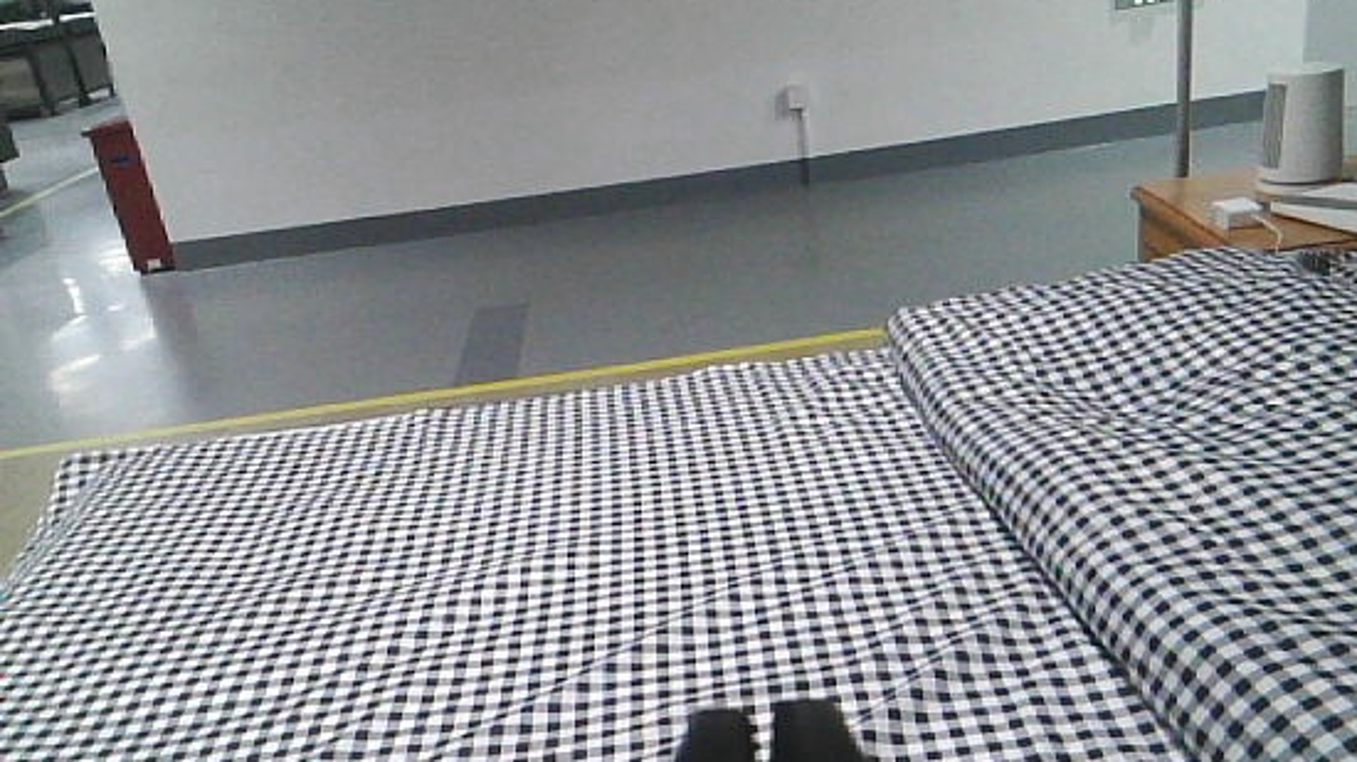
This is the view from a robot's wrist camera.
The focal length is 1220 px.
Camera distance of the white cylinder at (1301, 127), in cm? Estimated at 191.7 cm.
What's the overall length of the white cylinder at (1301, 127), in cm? It's about 17.8 cm long.
